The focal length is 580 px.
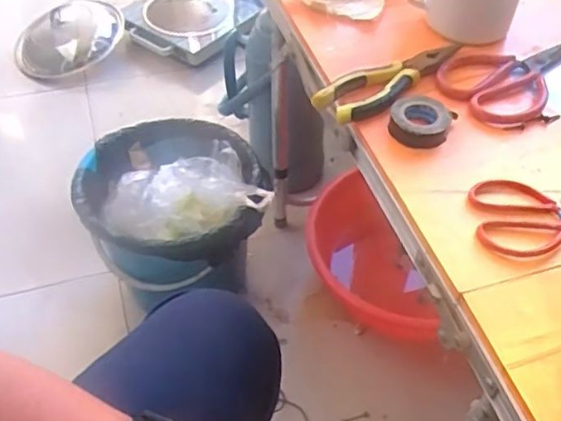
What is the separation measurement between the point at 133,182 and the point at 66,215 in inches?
25.49

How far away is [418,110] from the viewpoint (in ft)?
1.782

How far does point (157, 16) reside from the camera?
61.60 inches

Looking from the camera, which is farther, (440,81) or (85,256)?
(85,256)

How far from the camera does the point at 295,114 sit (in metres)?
1.000

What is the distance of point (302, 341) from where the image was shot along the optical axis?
1006 mm

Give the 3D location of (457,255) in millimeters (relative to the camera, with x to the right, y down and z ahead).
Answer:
(138, 35, 445)

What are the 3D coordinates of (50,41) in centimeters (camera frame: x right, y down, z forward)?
(-58.1, -42.5, 155.7)

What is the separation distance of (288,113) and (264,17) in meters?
0.165

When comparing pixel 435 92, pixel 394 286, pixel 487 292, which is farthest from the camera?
pixel 394 286

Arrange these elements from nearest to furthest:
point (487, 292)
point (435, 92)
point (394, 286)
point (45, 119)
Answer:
point (487, 292) < point (435, 92) < point (394, 286) < point (45, 119)

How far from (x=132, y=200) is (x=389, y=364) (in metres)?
0.502

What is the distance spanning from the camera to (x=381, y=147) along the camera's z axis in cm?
53.8

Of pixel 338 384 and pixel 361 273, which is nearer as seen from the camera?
pixel 338 384

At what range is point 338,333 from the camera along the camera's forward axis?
3.325ft

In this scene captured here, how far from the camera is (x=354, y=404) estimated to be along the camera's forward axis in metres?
0.922

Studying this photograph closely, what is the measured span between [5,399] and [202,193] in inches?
25.09

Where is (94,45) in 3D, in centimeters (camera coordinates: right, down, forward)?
(-45.9, -40.6, 151.4)

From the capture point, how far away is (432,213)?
471mm

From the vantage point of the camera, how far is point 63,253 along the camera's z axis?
1493 millimetres

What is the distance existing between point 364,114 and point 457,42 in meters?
0.163

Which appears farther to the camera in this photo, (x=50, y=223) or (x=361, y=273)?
(x=50, y=223)

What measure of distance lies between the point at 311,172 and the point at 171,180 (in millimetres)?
324
